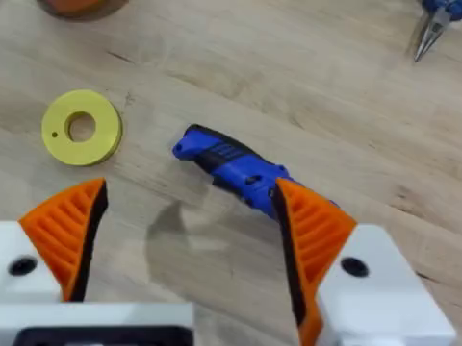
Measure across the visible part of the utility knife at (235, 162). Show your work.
Physical span ≈ 5.2 cm
Edges: (222, 188), (245, 146)
Span in pixels = √((245 - 222)² + (188 - 146)²) = 48 px
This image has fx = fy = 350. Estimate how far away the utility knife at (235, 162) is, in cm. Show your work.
Distance from the camera = focal length · physical span / span in pixels = 350 · 5.2 / 48 = 37.9 cm
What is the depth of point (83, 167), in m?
0.412
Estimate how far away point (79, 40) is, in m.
0.435
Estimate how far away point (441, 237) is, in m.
0.386
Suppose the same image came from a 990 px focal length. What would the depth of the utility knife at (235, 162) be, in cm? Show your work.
Distance from the camera = focal length · physical span / span in pixels = 990 · 5.2 / 48 = 107.2 cm
